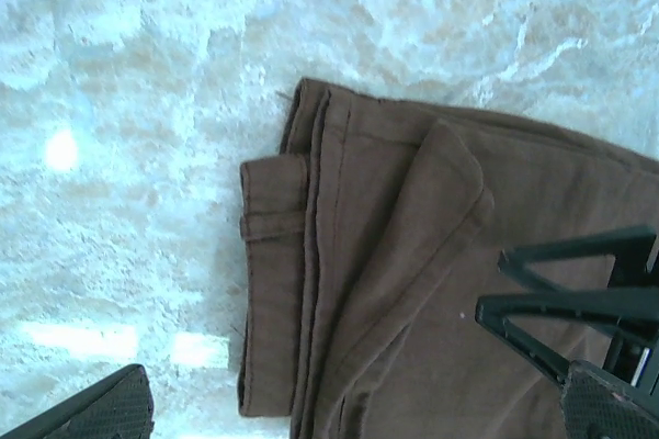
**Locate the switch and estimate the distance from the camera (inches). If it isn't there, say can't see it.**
can't see it

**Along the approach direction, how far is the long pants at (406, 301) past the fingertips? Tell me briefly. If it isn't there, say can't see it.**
About 4.8 inches.

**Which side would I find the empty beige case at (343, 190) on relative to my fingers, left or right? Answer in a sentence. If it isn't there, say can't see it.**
can't see it

